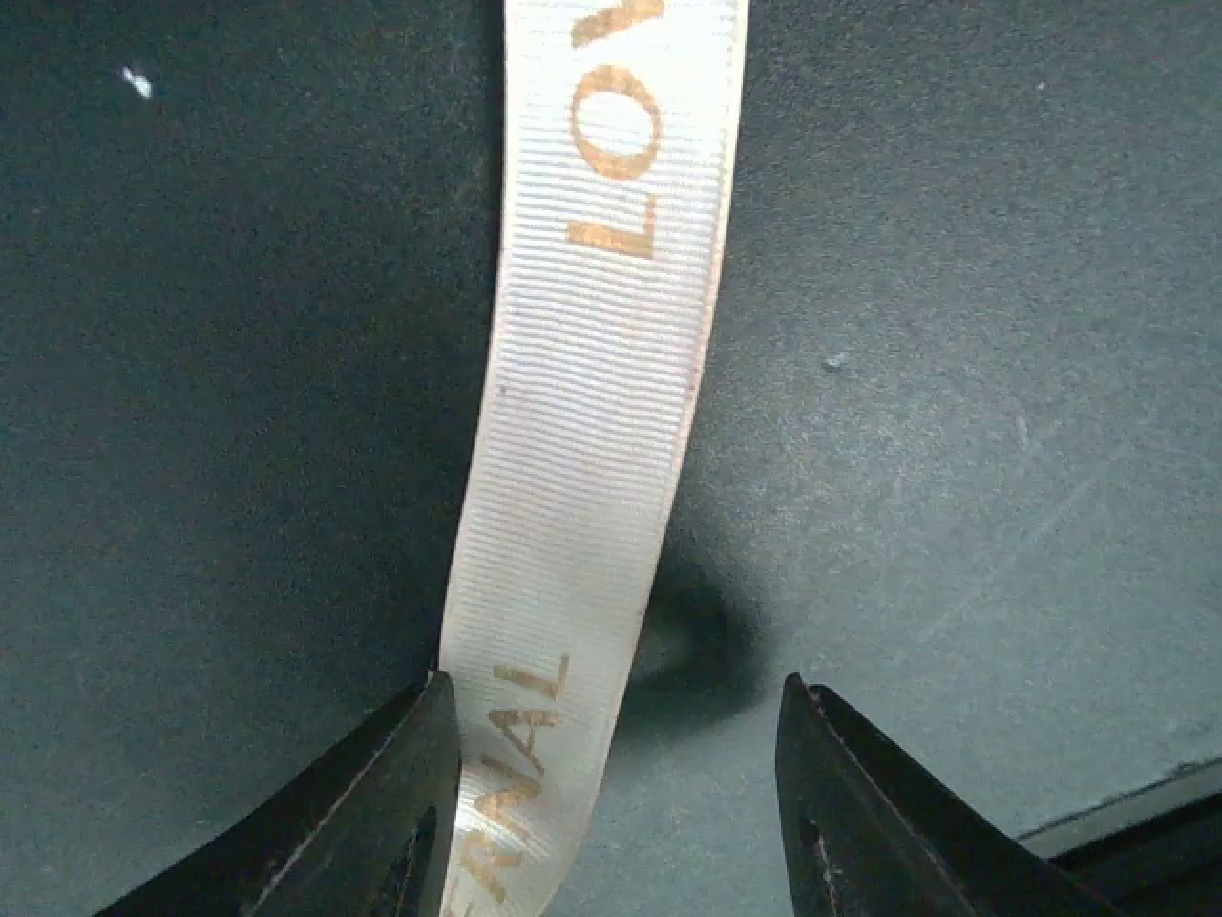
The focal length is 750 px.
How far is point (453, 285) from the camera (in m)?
0.08
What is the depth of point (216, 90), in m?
0.07
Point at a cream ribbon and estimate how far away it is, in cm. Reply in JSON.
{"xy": [621, 90], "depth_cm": 7.2}
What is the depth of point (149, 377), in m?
0.08
